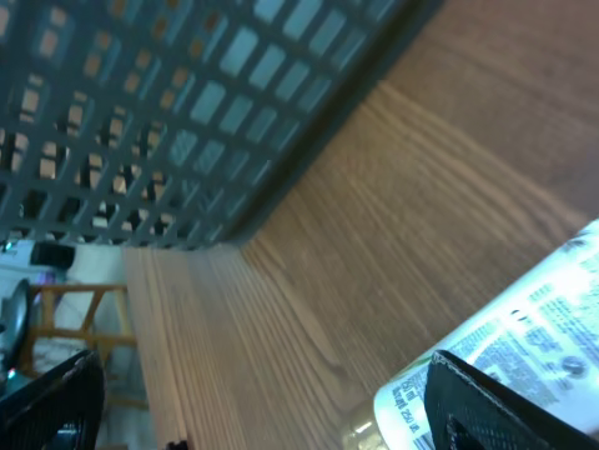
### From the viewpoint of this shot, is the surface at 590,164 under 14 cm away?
No.

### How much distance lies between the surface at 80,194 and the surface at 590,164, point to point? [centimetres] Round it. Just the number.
28

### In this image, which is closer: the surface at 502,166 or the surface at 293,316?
surface at 502,166

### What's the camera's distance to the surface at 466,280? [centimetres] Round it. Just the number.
23

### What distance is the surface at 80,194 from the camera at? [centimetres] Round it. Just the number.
25

